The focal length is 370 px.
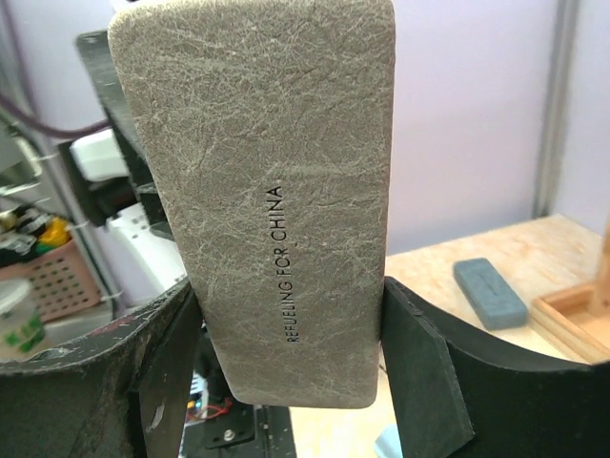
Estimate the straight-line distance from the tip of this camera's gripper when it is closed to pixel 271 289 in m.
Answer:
0.022

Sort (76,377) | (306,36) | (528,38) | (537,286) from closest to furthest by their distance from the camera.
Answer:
1. (76,377)
2. (306,36)
3. (537,286)
4. (528,38)

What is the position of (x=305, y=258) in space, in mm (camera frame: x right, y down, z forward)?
(0, 8, 120)

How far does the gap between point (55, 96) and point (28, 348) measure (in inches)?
17.59

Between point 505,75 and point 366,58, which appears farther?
point 505,75

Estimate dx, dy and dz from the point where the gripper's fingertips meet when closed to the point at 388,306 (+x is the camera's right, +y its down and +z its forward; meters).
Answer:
(0.032, 0.005, -0.023)

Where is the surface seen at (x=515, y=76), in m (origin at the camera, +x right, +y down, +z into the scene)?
(0.436, -0.322, 0.767)

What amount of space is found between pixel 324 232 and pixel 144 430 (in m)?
0.069

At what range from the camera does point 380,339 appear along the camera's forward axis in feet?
0.455

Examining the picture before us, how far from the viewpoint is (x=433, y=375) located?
8.6 centimetres

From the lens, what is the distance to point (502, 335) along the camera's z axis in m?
0.593

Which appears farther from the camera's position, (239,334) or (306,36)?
(239,334)

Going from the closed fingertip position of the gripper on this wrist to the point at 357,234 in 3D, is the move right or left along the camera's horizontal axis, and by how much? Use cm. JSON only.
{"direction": "right", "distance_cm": 2.0}

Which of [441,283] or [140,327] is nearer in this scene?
[140,327]

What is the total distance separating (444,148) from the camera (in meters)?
0.811

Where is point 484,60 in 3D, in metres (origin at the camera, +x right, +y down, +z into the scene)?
(0.360, -0.343, 0.740)

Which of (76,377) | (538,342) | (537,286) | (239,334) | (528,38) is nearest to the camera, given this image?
(76,377)

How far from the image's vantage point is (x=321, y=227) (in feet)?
0.372

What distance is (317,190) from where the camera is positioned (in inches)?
4.21

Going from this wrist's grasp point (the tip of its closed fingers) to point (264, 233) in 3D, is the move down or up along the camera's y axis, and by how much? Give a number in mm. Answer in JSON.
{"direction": "up", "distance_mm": 20}

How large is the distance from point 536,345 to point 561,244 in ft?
1.032

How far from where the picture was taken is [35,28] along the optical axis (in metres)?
0.603

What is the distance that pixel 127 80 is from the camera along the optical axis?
94 millimetres

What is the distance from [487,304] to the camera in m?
0.612

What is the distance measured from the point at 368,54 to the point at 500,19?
0.810 meters

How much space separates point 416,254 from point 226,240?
765mm

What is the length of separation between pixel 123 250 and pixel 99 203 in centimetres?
29.7
